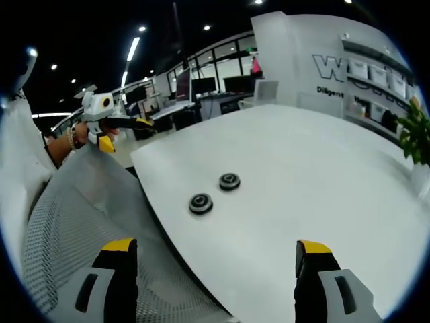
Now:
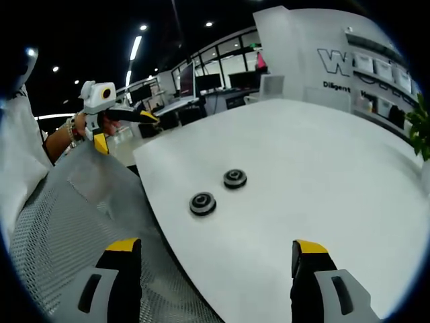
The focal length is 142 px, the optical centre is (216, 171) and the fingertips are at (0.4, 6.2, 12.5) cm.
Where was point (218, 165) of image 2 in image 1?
[212, 169]
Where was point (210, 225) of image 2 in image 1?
[208, 224]
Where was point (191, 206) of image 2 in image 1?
[190, 205]
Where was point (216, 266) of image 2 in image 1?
[215, 259]
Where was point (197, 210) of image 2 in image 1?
[196, 209]
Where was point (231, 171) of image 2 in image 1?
[226, 174]
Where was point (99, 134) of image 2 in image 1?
[104, 136]
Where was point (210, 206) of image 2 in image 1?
[207, 206]
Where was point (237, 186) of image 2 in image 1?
[232, 188]
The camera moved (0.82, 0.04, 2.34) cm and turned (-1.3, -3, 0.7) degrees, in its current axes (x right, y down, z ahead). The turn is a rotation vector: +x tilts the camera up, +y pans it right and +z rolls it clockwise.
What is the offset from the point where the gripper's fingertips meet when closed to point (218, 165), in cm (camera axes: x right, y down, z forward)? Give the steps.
In image 1: (212, 169)
Lens distortion: small
With the camera's turn undone = (212, 169) rotated by (1.3, 3, -0.7) degrees = (219, 166)
Parallax in x = 219 - 218 = 1 px, too small to triangulate
Depth ≈ 33.0 cm
Right of the camera ≈ 0.3 cm
Down from the camera ≈ -1.3 cm
Offset = (right, down, depth) - fingertips = (0.3, -1.3, 33.0) - (0.4, 6.2, 12.5) = (-0.1, -7.5, 20.5) cm
Between the fingers? no
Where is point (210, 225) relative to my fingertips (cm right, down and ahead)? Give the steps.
In image 1: (208, 224)
Lens distortion: small
With the camera's turn undone = (208, 224) rotated by (1.3, 3, -0.7) degrees = (216, 220)
Parallax in x = 216 - 210 = 6 px, too small to triangulate
Depth ≈ 20.2 cm
Right of the camera ≈ -0.9 cm
Down from the camera ≈ 8.0 cm
Offset = (right, down, depth) - fingertips = (-0.9, 8.0, 20.2) - (0.4, 6.2, 12.5) = (-1.3, 1.8, 7.7) cm
Between the fingers? no
